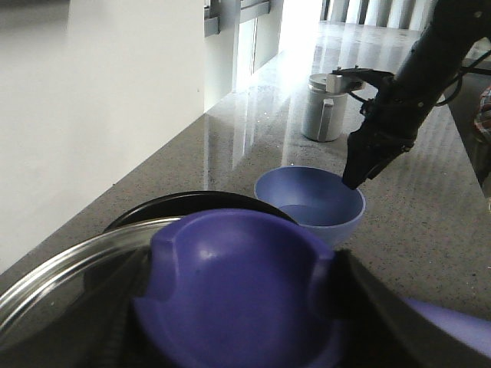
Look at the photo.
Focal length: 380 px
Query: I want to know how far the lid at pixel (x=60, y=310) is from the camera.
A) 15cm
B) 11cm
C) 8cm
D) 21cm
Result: C) 8cm
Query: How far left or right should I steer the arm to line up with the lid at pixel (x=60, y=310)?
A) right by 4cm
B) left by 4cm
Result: B) left by 4cm
